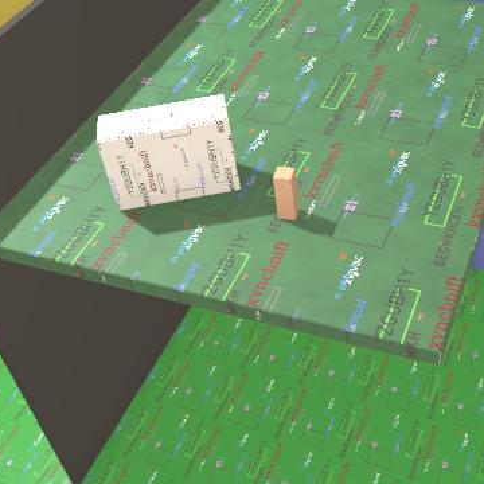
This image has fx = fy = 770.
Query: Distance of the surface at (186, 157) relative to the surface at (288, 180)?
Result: about 0.170 meters
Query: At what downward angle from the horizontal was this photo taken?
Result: about 43 deg
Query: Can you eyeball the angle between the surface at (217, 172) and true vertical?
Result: about 0 deg
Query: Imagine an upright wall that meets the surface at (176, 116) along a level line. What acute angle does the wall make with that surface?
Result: about 90 deg
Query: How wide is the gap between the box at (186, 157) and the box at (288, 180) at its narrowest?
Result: about 0.084 meters
